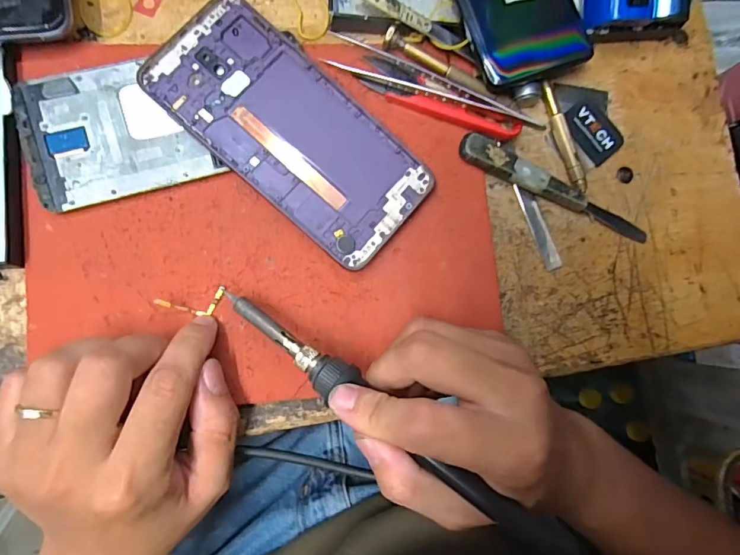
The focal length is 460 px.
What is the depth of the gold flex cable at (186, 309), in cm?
24.3
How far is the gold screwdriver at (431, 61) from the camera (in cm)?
26.8
